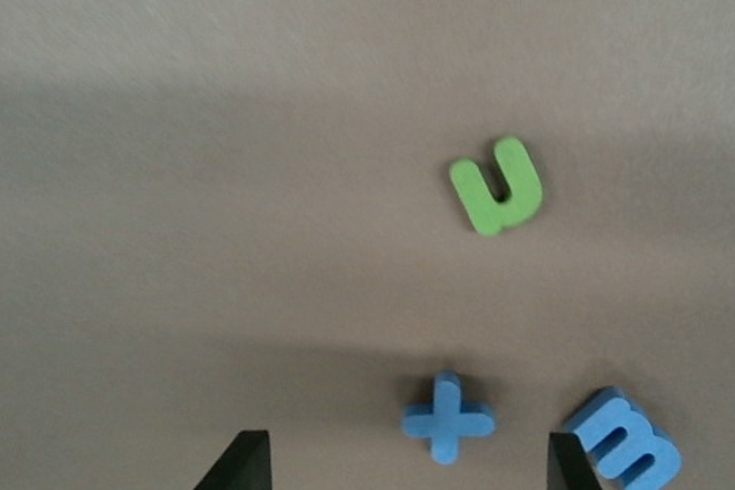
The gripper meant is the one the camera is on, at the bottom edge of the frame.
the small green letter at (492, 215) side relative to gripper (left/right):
Right.
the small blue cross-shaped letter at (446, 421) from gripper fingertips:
1.3 inches.
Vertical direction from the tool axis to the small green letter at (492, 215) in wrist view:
Up.
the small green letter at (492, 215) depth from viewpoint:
7.1 inches.
